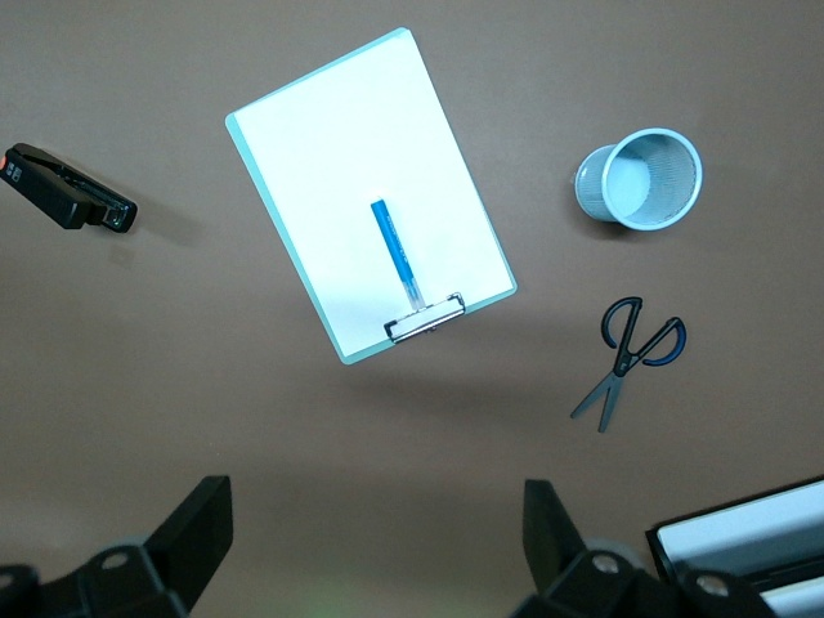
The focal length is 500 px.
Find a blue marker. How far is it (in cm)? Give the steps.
Position in the image: (384, 222)
Opposite edges: (376, 201), (420, 310)
Apparent size = √((420 − 376)² + (310 − 201)²) = 118 px
Physical size ≈ 13.1 cm
Depth = focal length × physical size / apparent size = 500 × 13.1 / 118 = 55.5 cm
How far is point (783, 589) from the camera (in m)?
0.556
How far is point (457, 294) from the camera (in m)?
0.564
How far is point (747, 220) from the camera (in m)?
0.540
